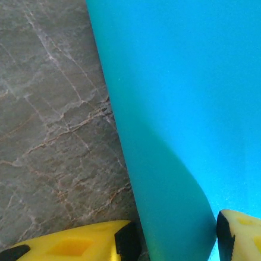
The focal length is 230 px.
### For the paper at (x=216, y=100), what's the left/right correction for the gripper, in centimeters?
right: 1.8

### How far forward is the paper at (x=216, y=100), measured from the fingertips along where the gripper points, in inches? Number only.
0.8

